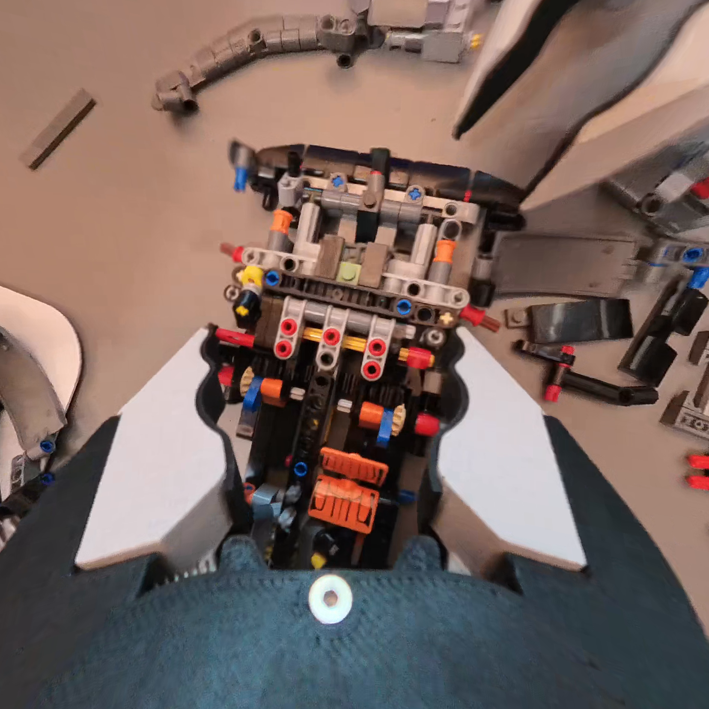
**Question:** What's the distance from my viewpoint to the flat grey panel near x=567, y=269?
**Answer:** Around 0.152m.

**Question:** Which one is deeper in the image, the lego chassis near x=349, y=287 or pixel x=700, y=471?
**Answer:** Pixel x=700, y=471.

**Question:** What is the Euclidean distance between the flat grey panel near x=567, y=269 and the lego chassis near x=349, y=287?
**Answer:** Around 0.096m.

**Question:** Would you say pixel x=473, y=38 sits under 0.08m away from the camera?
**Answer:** No.

